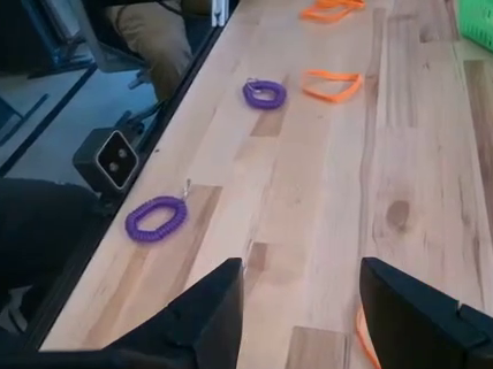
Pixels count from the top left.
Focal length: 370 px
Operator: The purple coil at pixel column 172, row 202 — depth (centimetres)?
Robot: I'd say 33.7 centimetres.
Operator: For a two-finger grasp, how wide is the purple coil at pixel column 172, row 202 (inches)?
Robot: Somewhere near 2.1 inches.
